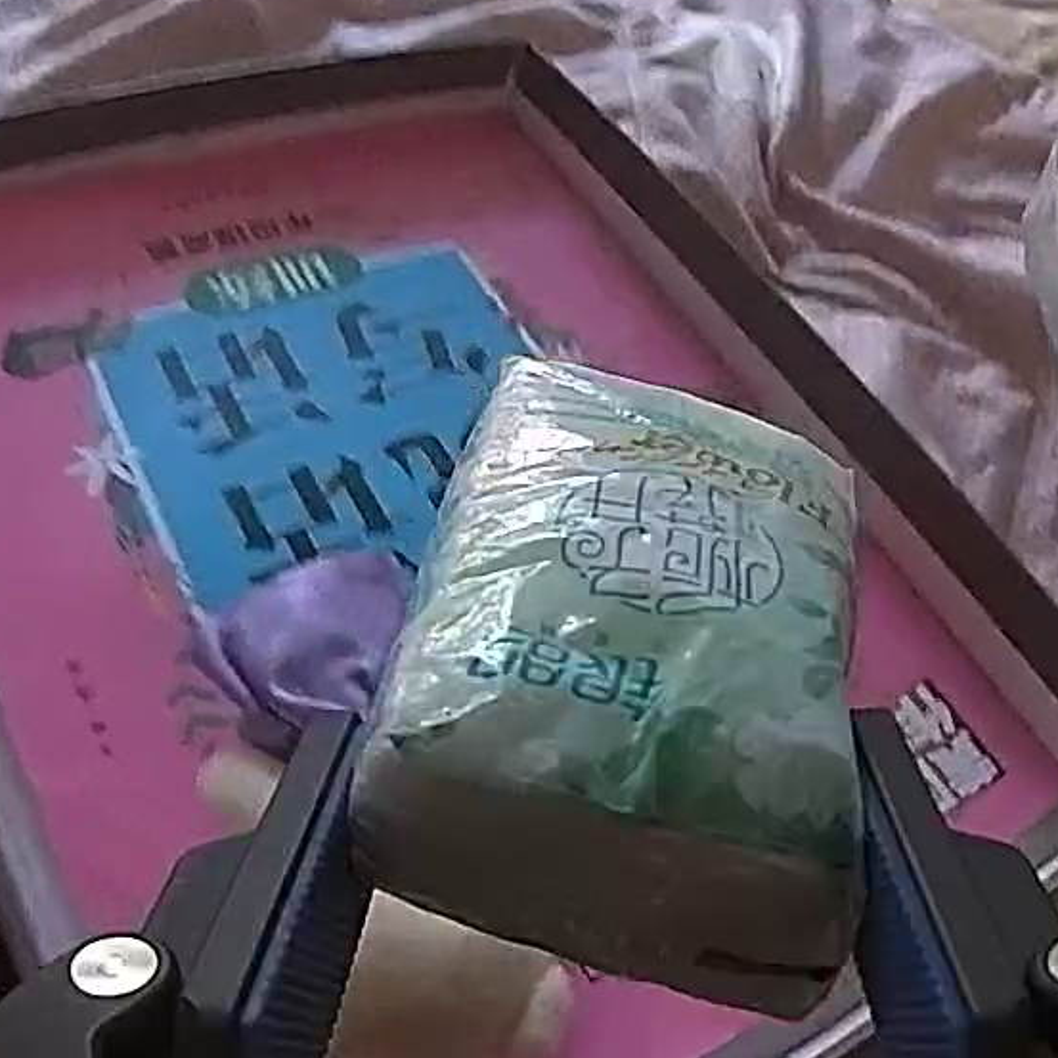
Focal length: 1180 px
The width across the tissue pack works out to 1.8 inches.
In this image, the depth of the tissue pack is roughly 4.1 inches.
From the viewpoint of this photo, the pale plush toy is 6.4 inches away.
